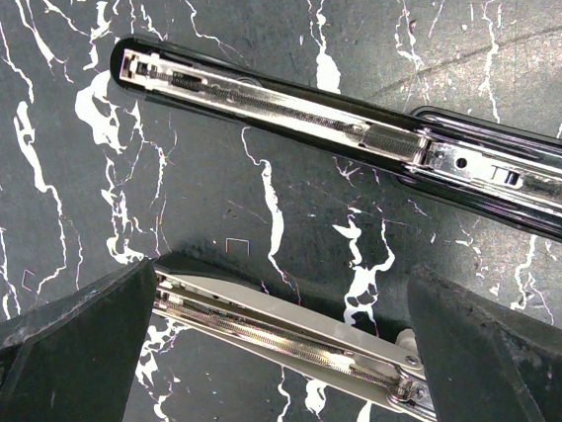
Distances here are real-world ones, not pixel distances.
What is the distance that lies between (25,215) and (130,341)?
0.586 ft

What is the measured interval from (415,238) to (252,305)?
0.273ft

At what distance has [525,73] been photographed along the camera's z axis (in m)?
0.172

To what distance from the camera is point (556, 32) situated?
166 millimetres

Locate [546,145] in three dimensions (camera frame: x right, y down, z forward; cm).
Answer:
(10.5, -2.6, 16.7)

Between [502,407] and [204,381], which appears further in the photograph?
[204,381]

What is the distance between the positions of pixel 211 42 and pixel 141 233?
0.109 m

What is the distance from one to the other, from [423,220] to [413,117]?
0.154 feet

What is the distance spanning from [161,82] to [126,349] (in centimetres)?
14.0

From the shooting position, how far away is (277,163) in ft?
0.686

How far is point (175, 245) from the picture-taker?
0.235 meters

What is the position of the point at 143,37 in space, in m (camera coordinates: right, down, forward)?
(-0.069, -0.087, 0.215)

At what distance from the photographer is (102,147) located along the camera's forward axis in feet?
0.773

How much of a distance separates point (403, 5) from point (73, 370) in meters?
0.178

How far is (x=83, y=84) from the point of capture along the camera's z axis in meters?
0.231

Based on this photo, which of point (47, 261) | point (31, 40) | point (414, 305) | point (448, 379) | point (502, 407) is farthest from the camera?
point (47, 261)

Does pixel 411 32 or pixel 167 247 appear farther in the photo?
pixel 167 247

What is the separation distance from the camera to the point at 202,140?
8.57 inches

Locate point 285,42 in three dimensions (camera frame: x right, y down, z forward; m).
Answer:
(0.002, -0.077, 0.196)

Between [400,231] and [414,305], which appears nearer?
[414,305]

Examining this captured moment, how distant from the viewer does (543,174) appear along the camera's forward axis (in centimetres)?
15.6

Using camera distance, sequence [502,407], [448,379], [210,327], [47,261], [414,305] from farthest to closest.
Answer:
[47,261] → [210,327] → [414,305] → [448,379] → [502,407]

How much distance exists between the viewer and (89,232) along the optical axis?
0.250 metres
